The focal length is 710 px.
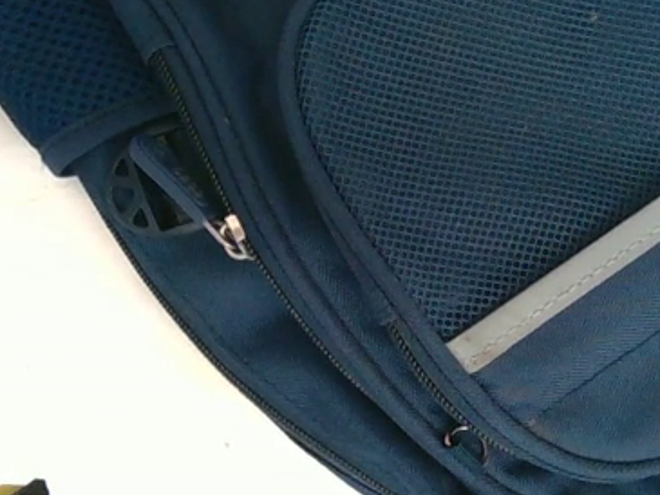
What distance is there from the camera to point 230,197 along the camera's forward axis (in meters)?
0.193

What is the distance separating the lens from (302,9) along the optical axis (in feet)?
0.589

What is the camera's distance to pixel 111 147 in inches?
8.17

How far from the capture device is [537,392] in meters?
0.171

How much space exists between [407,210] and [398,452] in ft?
0.244

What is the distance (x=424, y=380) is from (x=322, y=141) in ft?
0.210

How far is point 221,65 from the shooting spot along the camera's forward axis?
0.619 feet

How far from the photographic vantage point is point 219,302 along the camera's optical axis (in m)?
0.206

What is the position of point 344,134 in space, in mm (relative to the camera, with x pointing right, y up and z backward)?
(4, 28, -176)

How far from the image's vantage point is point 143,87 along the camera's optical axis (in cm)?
20.2

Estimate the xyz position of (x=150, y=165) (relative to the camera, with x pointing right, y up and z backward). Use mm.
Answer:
(-49, 23, -203)

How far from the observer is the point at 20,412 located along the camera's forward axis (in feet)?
0.750

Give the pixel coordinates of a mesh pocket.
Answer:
(572, 94)

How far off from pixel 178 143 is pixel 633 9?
0.432 ft

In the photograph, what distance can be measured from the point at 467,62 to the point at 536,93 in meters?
0.020
